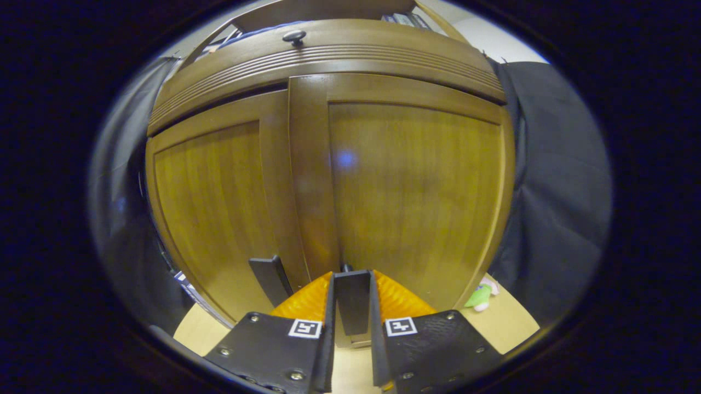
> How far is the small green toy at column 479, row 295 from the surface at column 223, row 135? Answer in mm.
approx. 631 mm
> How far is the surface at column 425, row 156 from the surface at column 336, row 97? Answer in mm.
approx. 91 mm
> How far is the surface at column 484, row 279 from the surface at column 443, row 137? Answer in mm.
approx. 526 mm
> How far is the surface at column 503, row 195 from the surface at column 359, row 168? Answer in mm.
approx. 194 mm
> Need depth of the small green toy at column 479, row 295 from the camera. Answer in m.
approx. 0.324 m
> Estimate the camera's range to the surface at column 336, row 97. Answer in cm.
approx. 11.1 cm
